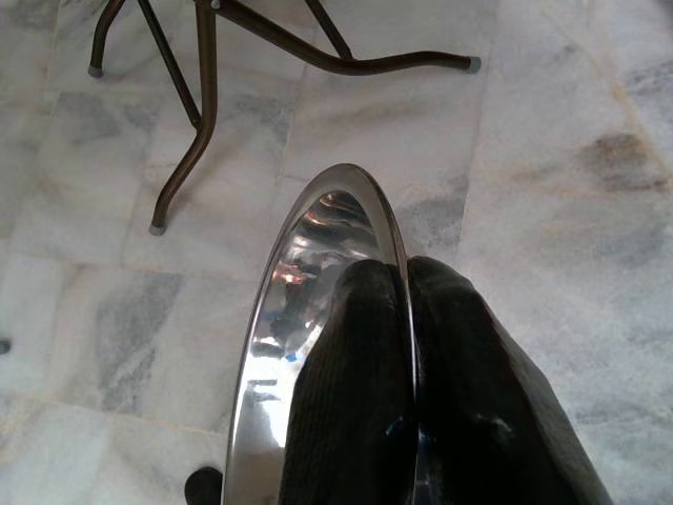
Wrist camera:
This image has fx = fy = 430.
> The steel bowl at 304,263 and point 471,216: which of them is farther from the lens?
Point 471,216.
